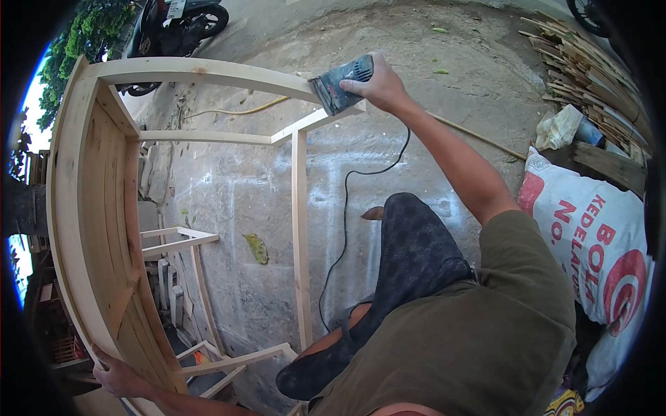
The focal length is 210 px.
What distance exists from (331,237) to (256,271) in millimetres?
494

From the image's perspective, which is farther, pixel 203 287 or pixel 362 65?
pixel 203 287

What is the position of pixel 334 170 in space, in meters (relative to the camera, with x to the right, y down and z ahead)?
(-0.004, -0.149, 0.863)

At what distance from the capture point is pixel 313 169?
89.6cm

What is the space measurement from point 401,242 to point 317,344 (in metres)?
0.430

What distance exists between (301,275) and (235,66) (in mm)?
675

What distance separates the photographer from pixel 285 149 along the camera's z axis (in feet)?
3.079

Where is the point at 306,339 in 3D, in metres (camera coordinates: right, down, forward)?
(-0.123, 0.559, 0.764)

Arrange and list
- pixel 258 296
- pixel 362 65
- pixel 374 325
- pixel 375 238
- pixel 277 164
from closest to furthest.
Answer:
pixel 362 65
pixel 374 325
pixel 375 238
pixel 277 164
pixel 258 296

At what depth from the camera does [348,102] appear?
0.425 meters

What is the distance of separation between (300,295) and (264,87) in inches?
27.34

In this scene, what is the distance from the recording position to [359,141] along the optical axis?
813 millimetres

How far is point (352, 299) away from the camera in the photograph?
2.834ft

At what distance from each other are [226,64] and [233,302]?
133.1 centimetres

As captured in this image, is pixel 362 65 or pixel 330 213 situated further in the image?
pixel 330 213

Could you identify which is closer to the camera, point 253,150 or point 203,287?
point 253,150

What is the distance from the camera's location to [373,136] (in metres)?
0.790

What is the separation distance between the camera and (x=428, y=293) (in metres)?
0.468

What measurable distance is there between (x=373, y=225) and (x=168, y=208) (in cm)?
165.4

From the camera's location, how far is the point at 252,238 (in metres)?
1.031

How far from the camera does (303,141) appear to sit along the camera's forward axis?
720mm

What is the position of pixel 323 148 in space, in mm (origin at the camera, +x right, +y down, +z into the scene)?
(-51, -242, 869)

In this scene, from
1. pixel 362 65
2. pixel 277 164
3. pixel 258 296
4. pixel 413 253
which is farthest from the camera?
pixel 258 296
